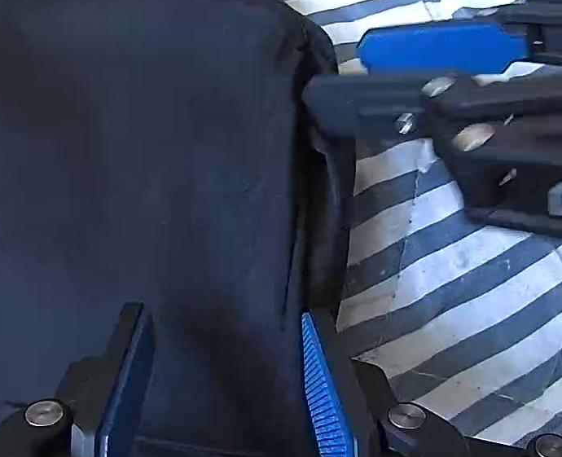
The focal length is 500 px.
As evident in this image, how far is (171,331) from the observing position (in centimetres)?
14.2

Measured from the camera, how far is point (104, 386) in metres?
0.083

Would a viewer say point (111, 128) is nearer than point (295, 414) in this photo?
No

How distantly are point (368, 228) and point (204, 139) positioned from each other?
0.066 m

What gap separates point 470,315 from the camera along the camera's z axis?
169mm

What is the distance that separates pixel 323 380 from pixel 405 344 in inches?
3.09

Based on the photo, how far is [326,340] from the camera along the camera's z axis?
0.105 meters

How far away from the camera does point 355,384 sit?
0.090 m

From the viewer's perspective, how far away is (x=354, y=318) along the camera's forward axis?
0.544 ft

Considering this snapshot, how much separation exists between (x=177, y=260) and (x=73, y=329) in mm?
39

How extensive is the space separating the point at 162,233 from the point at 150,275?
1.4cm

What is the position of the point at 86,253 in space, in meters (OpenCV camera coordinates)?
(-0.061, 0.009, 0.150)

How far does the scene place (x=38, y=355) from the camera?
0.138 meters

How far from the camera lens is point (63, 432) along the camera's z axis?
71 millimetres

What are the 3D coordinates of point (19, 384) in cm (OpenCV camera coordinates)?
(-7.9, 5.0, 13.5)

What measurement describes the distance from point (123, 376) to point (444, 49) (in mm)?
136

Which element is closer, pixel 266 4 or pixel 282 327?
pixel 282 327

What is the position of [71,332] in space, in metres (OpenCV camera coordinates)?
(-0.063, 0.033, 0.141)

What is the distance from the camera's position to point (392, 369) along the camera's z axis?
16.0 centimetres

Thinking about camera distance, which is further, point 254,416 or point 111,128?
point 111,128

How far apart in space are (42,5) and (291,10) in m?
0.111
